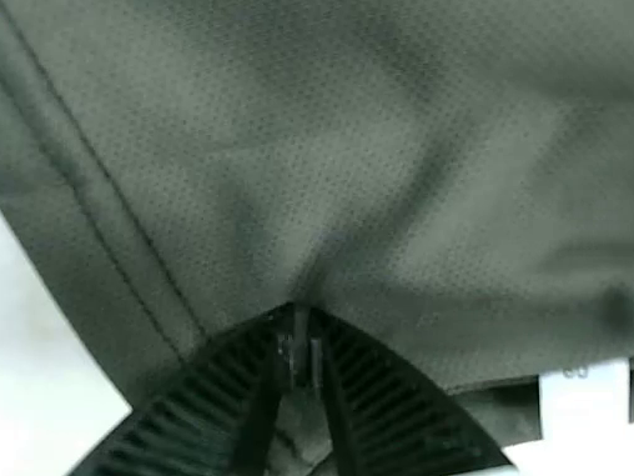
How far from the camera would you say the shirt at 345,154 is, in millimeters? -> 108mm
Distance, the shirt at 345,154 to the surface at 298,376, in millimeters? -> 48mm
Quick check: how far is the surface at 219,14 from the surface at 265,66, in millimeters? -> 12mm
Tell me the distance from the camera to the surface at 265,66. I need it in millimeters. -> 103mm
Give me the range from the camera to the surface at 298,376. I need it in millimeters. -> 121mm
